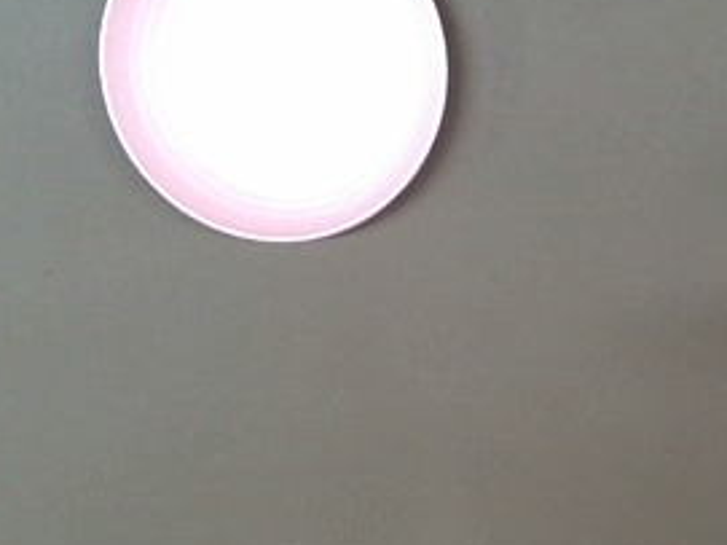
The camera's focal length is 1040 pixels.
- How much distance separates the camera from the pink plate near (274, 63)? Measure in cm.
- Around 61.7 cm.
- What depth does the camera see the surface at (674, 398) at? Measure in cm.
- Around 62.4 cm.
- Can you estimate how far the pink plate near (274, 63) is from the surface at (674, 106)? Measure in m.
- Around 0.233 m.
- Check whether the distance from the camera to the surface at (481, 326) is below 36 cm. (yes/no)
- No.
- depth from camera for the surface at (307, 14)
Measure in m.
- Around 0.608 m.
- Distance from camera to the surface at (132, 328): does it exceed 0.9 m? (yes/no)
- No.
